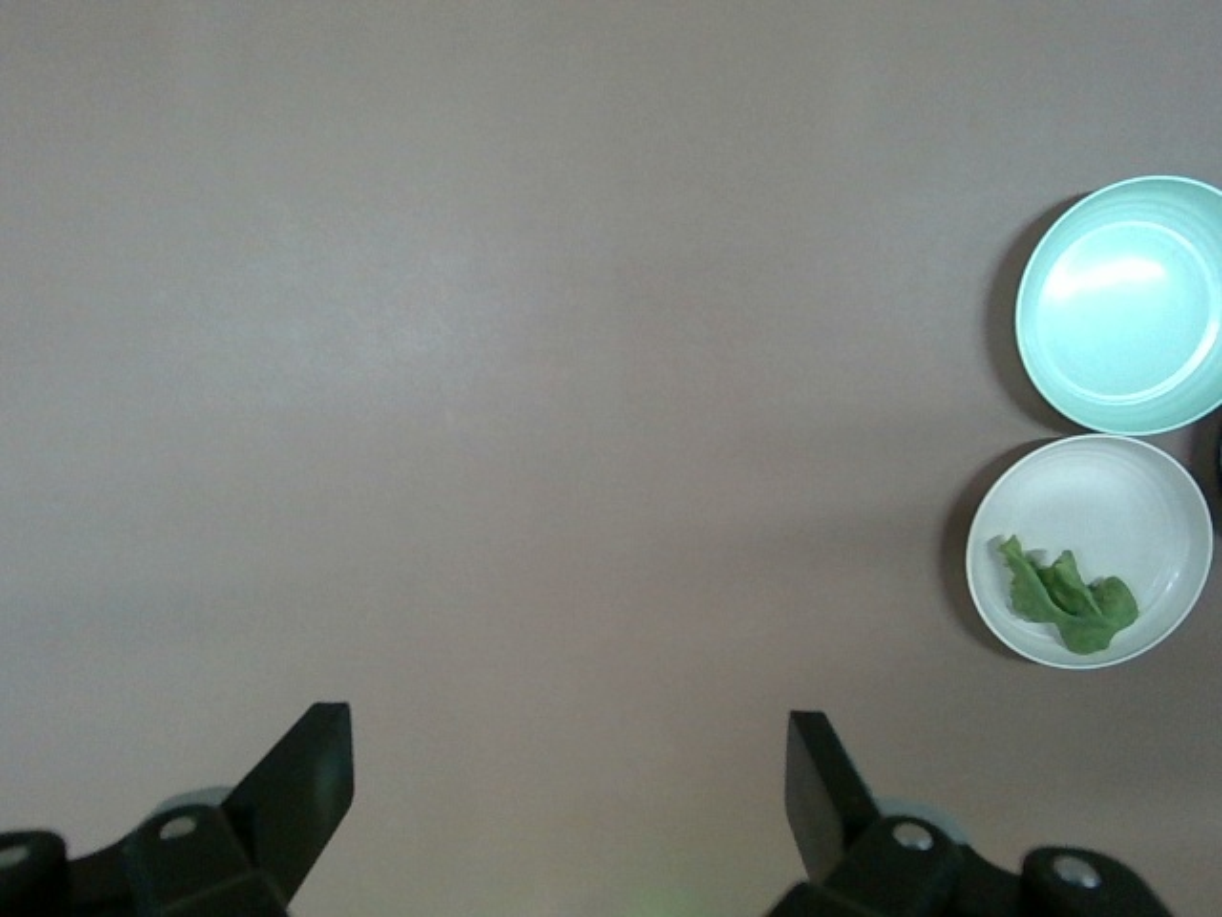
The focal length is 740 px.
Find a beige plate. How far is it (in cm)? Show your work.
Position in the image: (1121, 491)
Edge pixels: (1000, 640), (1177, 463)
Size in the image = sqrt((1177 - 1000)^2 + (640 - 463)^2) = 250 px
Actual size: about 20.0 cm
Distance from the camera = focal length * actual size / size in the image = 740 * 20.0 / 250 = 59.2 cm
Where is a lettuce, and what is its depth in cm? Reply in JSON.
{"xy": [1068, 598], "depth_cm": 59.7}
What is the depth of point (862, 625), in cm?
63.9
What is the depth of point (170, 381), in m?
0.626
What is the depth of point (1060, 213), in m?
0.586
